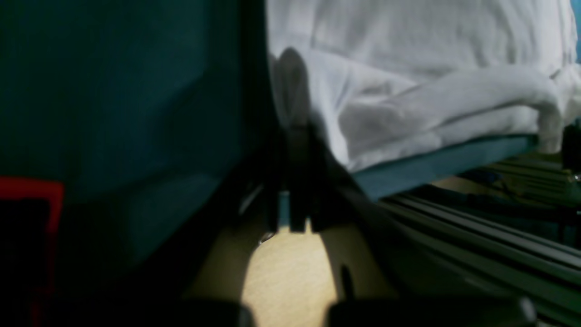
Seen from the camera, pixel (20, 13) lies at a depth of 2.8 inches.
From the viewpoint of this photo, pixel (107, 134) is 3.6 inches away.
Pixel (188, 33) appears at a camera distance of 3.9 inches.
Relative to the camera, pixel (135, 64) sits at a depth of 3.6 inches.
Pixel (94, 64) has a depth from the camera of 3.4 inches.
